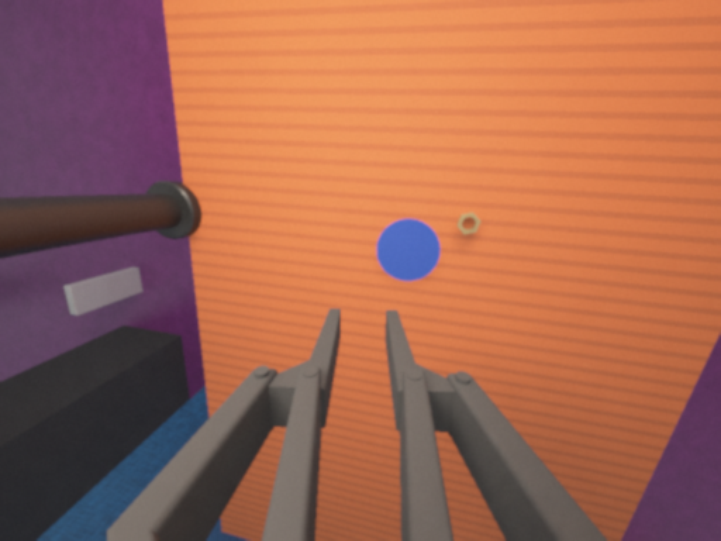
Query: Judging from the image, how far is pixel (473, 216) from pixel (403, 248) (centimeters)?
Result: 10.0
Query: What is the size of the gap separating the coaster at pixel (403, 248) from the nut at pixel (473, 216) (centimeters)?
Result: 2.8
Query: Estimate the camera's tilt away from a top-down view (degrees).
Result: 19
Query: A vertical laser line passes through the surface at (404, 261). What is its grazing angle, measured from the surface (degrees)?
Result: 90
